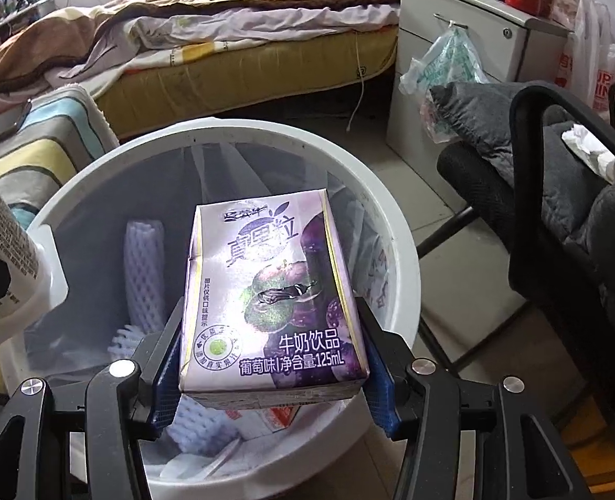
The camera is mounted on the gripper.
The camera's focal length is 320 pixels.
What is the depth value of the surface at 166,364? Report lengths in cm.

7.9

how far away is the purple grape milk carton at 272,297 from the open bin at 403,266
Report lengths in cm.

7.9

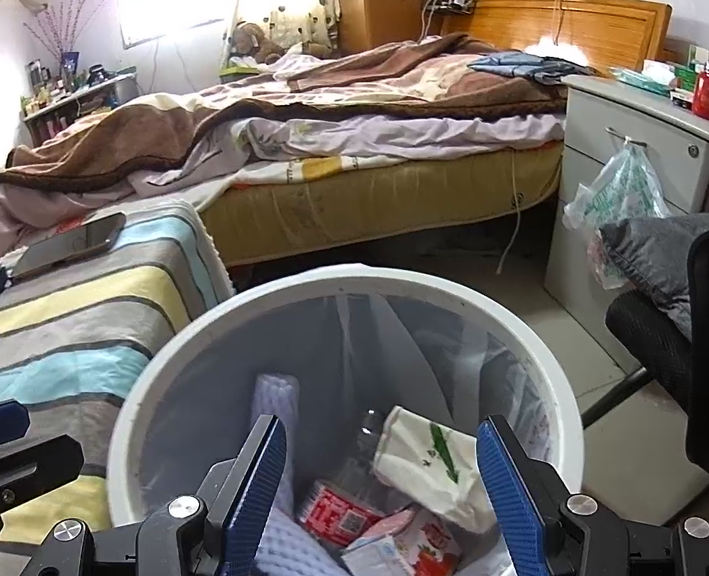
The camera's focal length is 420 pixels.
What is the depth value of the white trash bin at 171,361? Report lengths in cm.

23.4

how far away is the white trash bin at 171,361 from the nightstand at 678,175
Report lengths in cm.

75.8

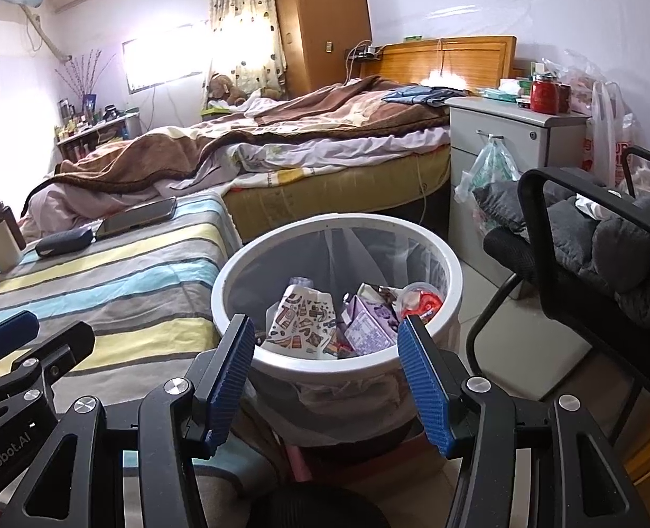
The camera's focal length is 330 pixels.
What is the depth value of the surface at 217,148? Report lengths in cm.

93.7

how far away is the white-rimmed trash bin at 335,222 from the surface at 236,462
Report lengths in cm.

29.5

